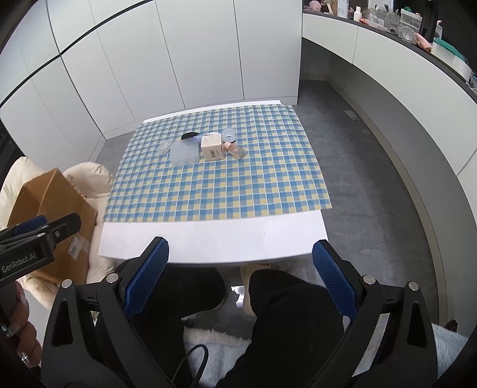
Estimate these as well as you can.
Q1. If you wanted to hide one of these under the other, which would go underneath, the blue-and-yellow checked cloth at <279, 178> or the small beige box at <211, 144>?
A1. The small beige box

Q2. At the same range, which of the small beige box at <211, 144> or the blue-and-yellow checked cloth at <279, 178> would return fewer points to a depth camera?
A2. The small beige box

